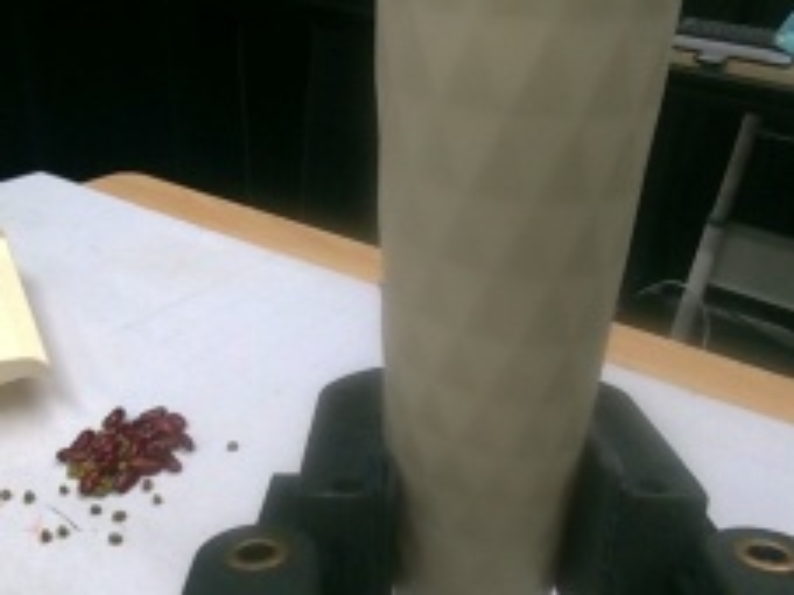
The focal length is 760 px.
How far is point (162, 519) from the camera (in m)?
0.338
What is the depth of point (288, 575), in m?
0.068
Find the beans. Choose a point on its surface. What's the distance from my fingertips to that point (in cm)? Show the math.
Where the fingertips would meet: pixel (464, 457), depth ≈ 11.2 cm
Beans: pixel (124, 449), depth ≈ 37.2 cm
Forward = object depth - fingertip depth = 37.2 - 11.2 = 26.0 cm
Right of the fingertips ≈ -14.6 cm
Down from the fingertips ≈ 1.2 cm
Distance = sqrt(forward^2 + right^2 + down^2) = sqrt(26.0^2 + (-14.6)^2 + 1.2^2) = 29.8 cm
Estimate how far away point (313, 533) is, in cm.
7.7
